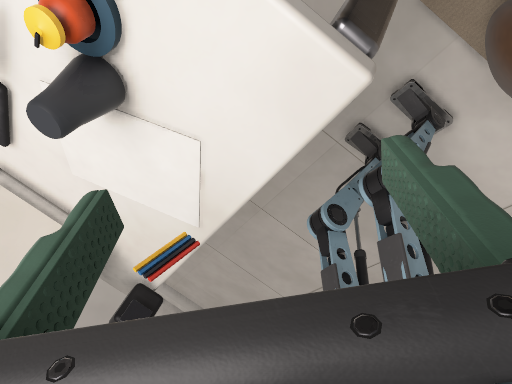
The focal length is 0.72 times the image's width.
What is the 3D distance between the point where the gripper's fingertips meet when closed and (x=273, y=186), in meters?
1.568

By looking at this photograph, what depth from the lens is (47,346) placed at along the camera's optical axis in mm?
66

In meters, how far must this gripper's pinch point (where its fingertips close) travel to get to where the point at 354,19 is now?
0.335

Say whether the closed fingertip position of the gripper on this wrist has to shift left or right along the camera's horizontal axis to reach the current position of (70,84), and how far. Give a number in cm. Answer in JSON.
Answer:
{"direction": "left", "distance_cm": 23.2}

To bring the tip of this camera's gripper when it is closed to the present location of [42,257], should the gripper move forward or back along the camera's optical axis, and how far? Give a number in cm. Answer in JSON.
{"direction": "back", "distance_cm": 3.8}

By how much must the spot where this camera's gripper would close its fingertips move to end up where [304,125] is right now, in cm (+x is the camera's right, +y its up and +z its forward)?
(6.5, 7.9, 30.5)

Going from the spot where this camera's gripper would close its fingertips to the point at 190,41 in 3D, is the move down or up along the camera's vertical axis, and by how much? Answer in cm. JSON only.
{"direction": "up", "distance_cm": 17.5}

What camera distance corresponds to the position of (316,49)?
38.7 centimetres

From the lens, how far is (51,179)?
81.3 centimetres

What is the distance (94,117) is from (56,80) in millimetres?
63

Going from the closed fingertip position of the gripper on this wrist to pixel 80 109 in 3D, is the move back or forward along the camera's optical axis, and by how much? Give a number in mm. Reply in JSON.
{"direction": "forward", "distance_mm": 324}

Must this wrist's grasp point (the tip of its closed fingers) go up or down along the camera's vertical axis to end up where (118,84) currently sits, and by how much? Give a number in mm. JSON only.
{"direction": "up", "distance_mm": 146}

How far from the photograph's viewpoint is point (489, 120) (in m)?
1.142

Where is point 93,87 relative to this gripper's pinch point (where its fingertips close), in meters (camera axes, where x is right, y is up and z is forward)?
(-0.209, 0.134, 0.333)

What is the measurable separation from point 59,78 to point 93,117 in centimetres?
6.1

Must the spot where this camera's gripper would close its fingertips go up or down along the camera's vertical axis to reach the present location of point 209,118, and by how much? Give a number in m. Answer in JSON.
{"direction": "up", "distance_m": 0.098}

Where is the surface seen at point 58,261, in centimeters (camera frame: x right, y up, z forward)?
(-6.1, -2.1, 11.4)

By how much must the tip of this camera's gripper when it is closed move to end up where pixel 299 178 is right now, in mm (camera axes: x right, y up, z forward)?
(195, 56, 1467)

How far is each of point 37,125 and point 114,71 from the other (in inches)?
4.81

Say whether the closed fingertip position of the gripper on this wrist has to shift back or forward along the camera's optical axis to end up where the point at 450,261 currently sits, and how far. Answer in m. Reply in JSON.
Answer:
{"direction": "back", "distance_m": 0.057}
